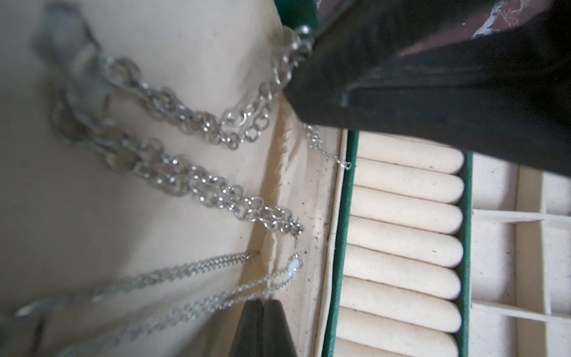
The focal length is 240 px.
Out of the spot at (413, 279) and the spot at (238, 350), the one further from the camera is the spot at (413, 279).
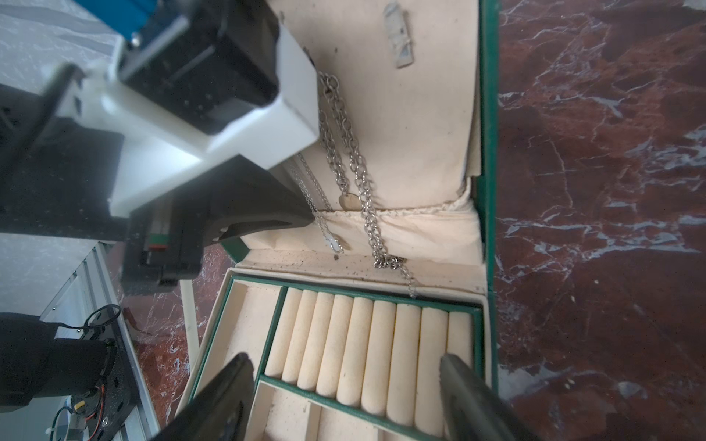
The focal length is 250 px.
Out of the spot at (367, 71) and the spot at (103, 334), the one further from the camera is the spot at (103, 334).
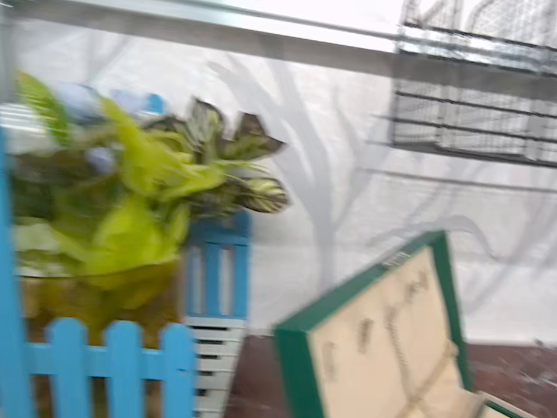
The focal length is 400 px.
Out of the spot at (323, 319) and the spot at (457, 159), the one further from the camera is the spot at (457, 159).
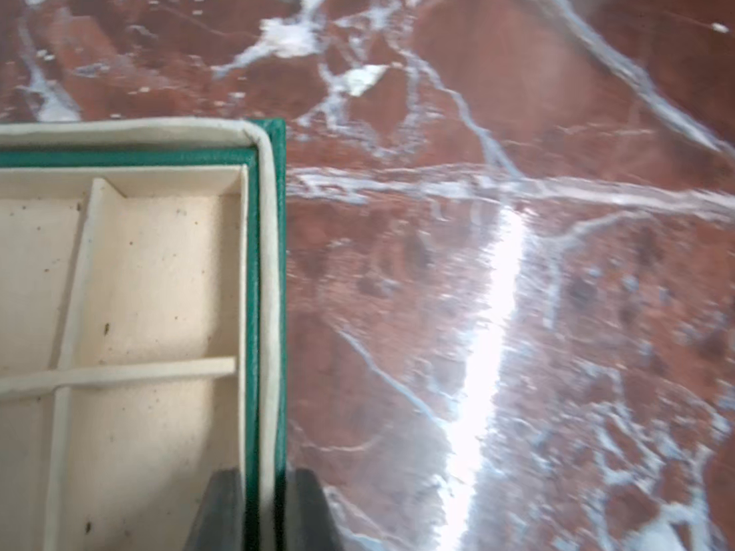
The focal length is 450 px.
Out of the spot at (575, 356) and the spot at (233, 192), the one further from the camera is the spot at (575, 356).
